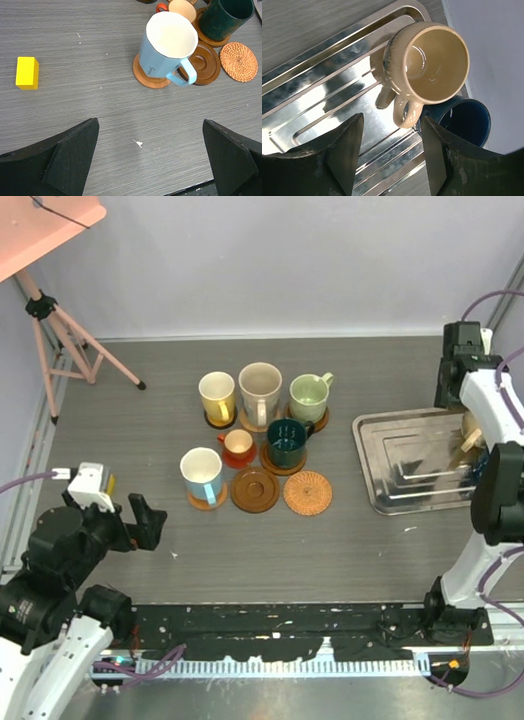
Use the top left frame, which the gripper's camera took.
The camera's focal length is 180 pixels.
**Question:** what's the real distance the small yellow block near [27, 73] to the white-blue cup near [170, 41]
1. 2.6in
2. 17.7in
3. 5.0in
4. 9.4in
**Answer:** 4.

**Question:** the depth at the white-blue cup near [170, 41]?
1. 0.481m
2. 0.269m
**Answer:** 2.

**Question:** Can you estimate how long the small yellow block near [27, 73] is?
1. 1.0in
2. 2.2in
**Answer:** 2.

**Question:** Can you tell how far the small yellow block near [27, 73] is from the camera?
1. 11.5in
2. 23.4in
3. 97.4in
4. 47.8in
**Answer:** 1.

